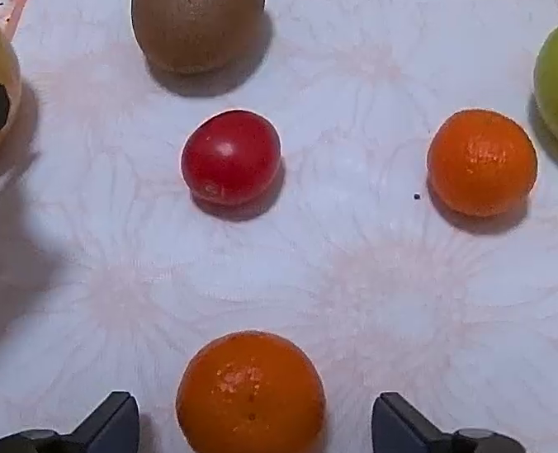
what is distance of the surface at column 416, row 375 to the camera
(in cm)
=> Depth: 17.2 centimetres.
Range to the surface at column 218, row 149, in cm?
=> Maybe 19.0 centimetres.
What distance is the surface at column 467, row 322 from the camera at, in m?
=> Roughly 0.181 metres from the viewpoint.
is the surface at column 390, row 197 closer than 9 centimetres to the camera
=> Nope.
